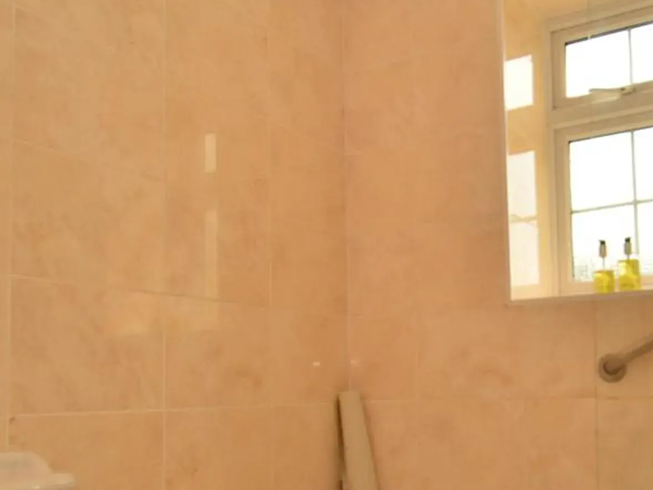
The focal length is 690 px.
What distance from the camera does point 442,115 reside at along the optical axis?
238cm

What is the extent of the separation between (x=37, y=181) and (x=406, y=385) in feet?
3.93

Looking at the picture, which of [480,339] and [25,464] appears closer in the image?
[25,464]

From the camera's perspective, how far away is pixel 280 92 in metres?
2.40

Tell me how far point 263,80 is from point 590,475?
1572mm

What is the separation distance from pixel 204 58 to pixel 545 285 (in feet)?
3.82

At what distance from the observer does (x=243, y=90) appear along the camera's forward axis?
2.26 m

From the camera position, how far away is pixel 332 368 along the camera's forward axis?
239 cm

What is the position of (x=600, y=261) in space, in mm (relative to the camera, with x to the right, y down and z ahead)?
(806, 44, 1911)

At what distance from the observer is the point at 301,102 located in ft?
8.10

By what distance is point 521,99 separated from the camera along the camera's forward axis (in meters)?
2.17

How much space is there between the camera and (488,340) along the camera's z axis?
2121mm

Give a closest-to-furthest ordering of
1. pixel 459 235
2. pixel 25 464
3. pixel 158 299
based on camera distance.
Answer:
1. pixel 25 464
2. pixel 158 299
3. pixel 459 235

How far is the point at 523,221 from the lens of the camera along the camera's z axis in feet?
6.94

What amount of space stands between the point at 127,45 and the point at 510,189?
1.11m

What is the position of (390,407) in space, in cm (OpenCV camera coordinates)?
(23, 56, 232)

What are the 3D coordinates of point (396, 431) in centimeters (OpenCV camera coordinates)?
(24, 64, 230)

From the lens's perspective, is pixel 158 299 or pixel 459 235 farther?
pixel 459 235

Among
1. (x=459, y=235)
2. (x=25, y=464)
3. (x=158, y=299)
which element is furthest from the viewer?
(x=459, y=235)

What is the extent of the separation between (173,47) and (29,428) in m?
1.05

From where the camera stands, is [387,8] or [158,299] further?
[387,8]

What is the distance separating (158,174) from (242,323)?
0.46 metres

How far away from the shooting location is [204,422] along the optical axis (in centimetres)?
196
